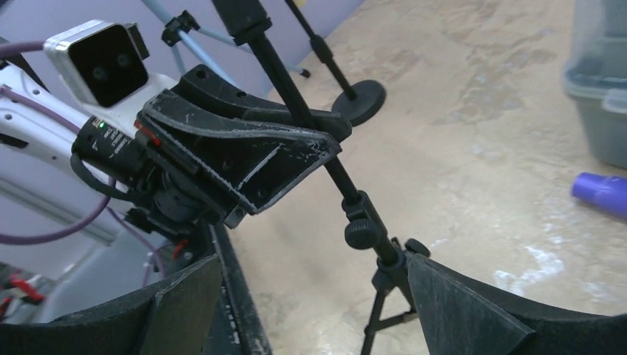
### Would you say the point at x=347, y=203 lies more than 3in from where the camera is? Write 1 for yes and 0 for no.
1

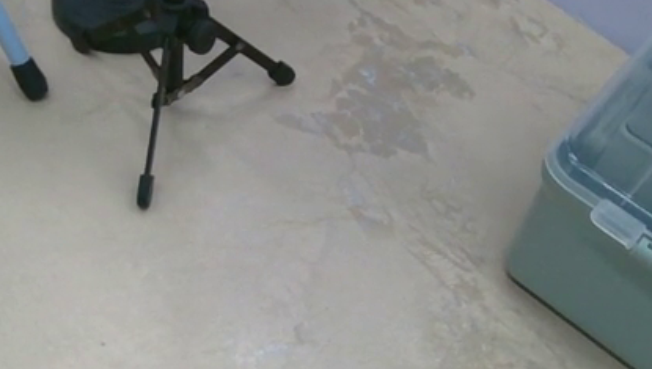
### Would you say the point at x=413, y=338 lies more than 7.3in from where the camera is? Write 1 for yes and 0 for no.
1

